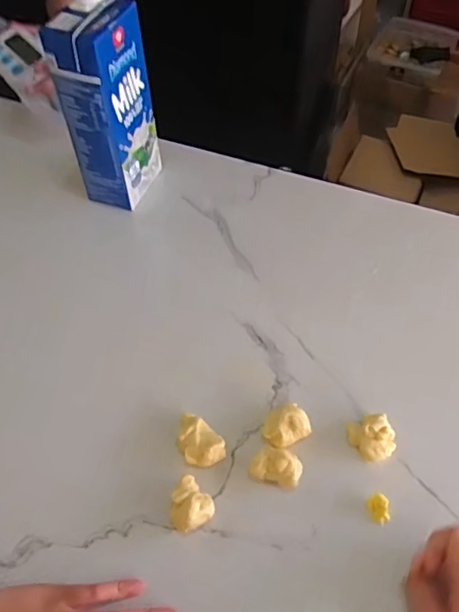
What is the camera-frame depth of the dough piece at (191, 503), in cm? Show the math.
Edge pixels: (188, 474), (188, 532)
True size parallel to the image plane ≈ 4.9 cm
Size in the image = 532 - 474 = 58 px
Focal length ≈ 540 px
Depth = focal length × true size / size in the image = 540 × 4.9 / 58 = 45.6 cm
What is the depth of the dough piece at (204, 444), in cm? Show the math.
Edge pixels: (199, 417), (199, 468)
True size parallel to the image plane ≈ 4.6 cm
Size in the image = 468 - 417 = 51 px
Depth = focal length × true size / size in the image = 540 × 4.6 / 51 = 48.7 cm
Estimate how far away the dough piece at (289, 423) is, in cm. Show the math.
Edge pixels: (261, 428), (311, 428)
True size parallel to the image plane ≈ 4.6 cm
Size in the image = 311 - 261 = 50 px
Depth = focal length × true size / size in the image = 540 × 4.6 / 50 = 49.7 cm
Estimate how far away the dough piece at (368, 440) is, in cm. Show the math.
Edge pixels: (347, 436), (395, 436)
True size parallel to the image plane ≈ 4.5 cm
Size in the image = 395 - 347 = 48 px
Depth = focal length × true size / size in the image = 540 × 4.5 / 48 = 50.6 cm
